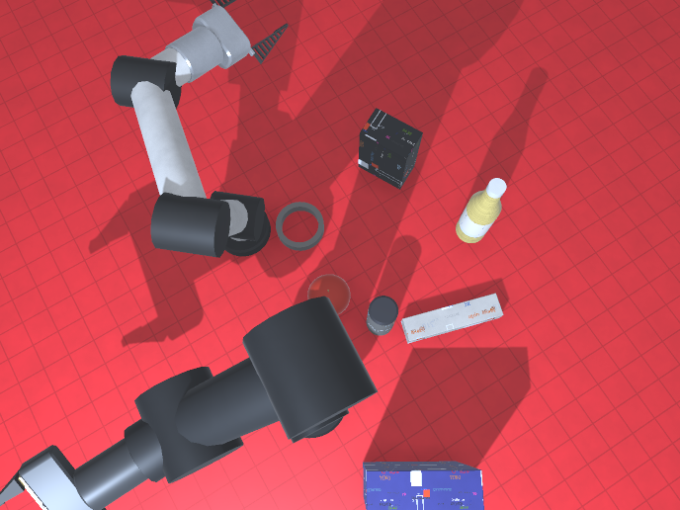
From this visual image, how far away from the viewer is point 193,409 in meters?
0.704

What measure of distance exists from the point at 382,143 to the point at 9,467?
3.002 feet

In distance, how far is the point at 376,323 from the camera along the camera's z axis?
3.428 ft

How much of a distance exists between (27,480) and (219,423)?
256 mm

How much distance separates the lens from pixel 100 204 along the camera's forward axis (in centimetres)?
124.9

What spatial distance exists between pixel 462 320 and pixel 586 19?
2.534 ft

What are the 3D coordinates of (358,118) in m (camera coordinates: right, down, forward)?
(0.040, -0.297, 1.296)

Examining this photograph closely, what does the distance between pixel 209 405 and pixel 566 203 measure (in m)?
0.877

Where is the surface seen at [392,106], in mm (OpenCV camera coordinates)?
(115, -325, 1302)

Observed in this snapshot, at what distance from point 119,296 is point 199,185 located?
41.9cm

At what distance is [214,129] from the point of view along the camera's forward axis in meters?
1.292

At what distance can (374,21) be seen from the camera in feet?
4.468

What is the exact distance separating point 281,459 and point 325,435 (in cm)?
9.2

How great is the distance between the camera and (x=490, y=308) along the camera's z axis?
1.140 metres

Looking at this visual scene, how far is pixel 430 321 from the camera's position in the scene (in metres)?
1.135

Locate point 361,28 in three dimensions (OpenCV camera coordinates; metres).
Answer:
(0.048, -0.515, 1.357)

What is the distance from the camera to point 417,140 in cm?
111.0

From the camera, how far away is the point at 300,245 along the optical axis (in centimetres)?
119.3
